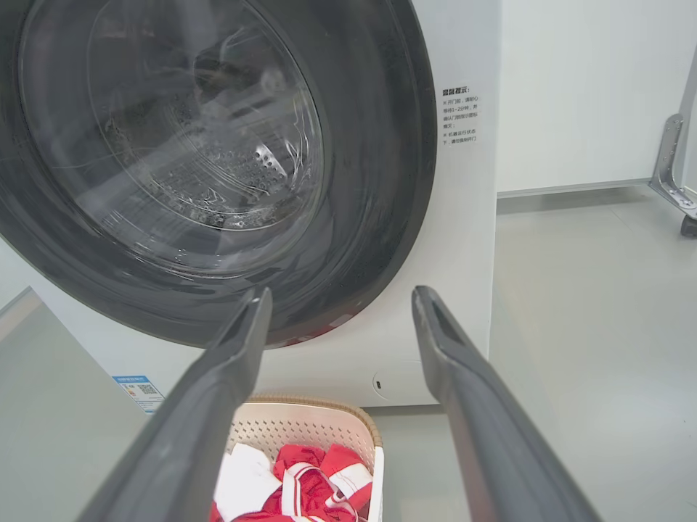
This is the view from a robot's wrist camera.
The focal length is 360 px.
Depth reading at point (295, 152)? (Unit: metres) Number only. 0.395
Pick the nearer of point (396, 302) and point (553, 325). point (396, 302)
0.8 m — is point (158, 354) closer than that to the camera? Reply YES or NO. YES
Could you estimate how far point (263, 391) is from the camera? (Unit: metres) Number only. 0.558
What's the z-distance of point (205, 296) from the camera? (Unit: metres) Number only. 0.444
